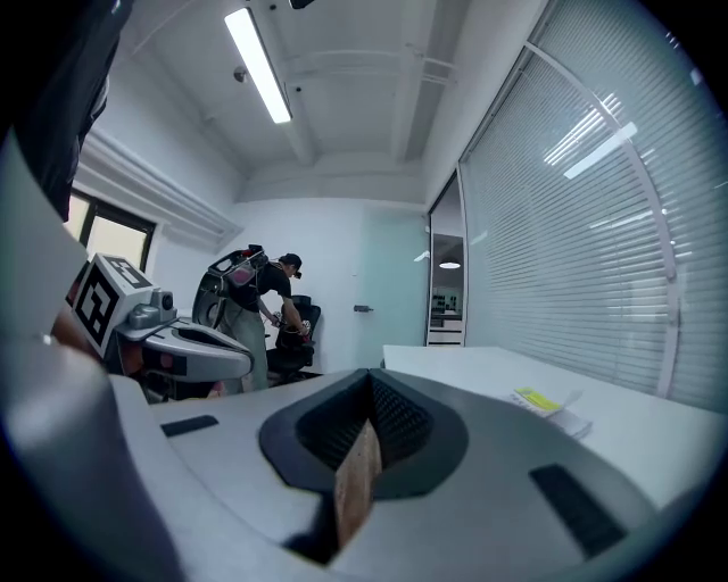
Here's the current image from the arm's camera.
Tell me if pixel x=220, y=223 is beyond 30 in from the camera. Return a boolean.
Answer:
true
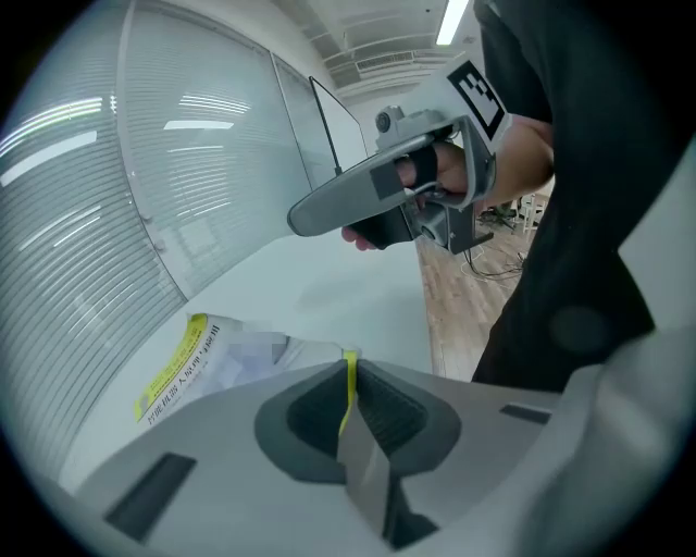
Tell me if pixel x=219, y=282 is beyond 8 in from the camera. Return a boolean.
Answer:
true
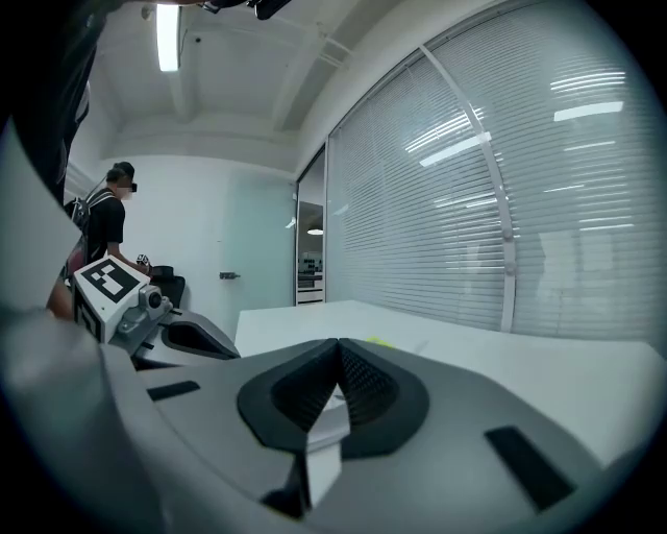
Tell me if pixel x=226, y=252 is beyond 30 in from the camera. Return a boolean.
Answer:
true
